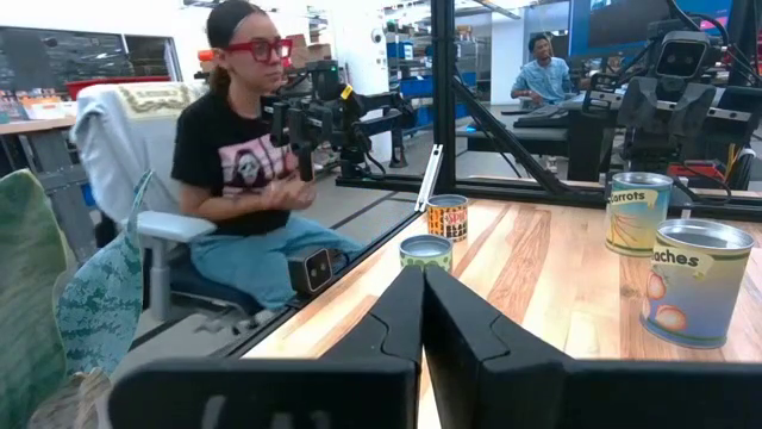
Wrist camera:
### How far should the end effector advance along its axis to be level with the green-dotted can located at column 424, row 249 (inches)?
11.8

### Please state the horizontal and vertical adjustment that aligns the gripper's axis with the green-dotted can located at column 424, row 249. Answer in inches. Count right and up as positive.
1.1, -5.2

